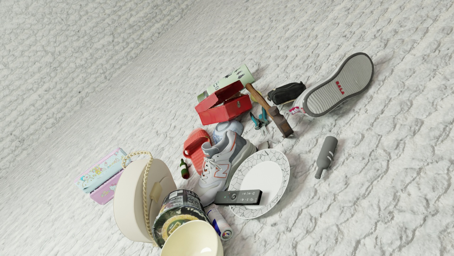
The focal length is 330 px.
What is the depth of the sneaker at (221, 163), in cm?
89.1
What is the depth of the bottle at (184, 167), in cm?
106.7
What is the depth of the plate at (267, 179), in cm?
80.2
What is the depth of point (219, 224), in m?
0.769
